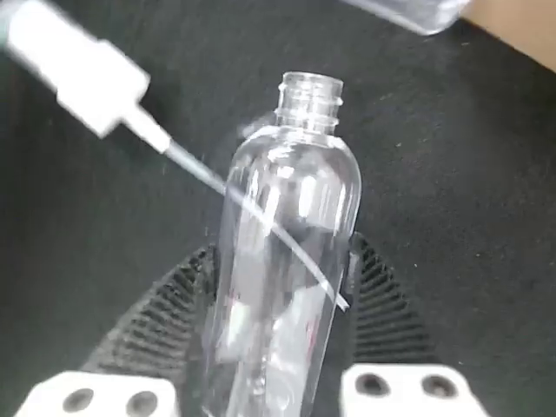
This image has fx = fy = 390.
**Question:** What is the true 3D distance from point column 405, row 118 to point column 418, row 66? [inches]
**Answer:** The distance is about 0.7 inches.

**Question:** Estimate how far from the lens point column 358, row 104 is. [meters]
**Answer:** About 0.135 meters from the camera.

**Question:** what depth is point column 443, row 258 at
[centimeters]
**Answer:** Roughly 15.0 centimeters.

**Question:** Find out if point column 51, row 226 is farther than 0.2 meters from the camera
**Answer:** no

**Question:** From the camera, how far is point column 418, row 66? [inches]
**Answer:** Close to 5.2 inches.

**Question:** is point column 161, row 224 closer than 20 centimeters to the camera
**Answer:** yes

